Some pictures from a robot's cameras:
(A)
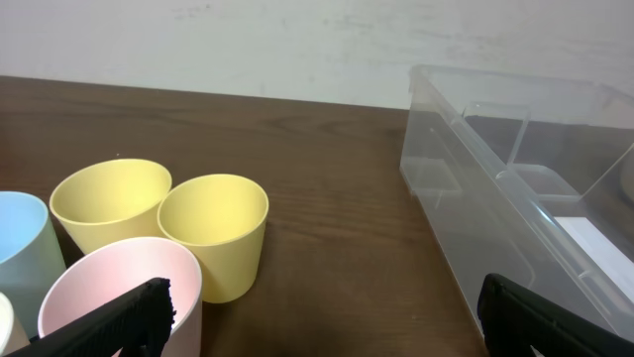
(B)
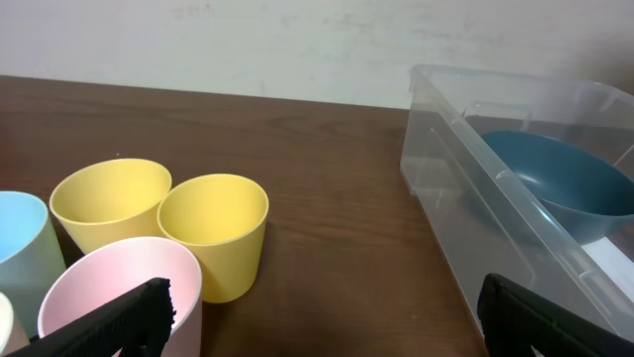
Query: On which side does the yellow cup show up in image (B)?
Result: left
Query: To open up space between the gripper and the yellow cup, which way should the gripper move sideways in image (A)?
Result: right
